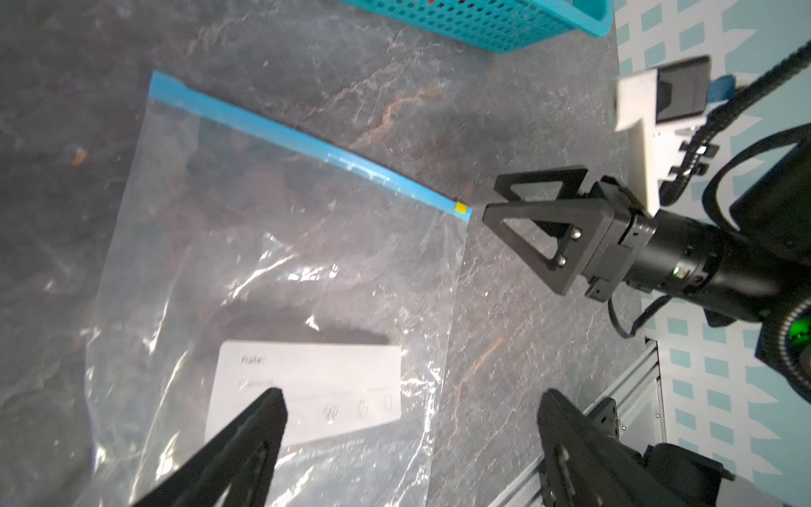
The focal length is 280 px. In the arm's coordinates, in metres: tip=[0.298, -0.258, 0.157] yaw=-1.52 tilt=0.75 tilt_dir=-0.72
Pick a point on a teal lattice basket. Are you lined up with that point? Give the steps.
Teal lattice basket: at (496, 25)
Spot straight below the gripper: (303, 324)
Gap right in the image ≈ 0.161 m
Gap up in the image ≈ 0.256 m
Image right, in the arm's axes = (cos(yaw), sin(yaw)) = (cos(-1.52), sin(-1.52)) = (0.051, -0.999)
Image up, in the arm's axes = (-sin(yaw), cos(yaw)) = (0.999, 0.051)
Move = gap right × image right + gap up × image up = 0.161 × (0.051, -0.999) + 0.256 × (0.999, 0.051) = (0.264, -0.148) m
Goal = tip + move = (0.298, -0.258) + (0.264, -0.148) = (0.562, -0.406) m
Length of the move = √(0.264² + (-0.148)²) = 0.303 m
Lined up (within 0.02 m)? 0.303 ≥ 0.02, so no
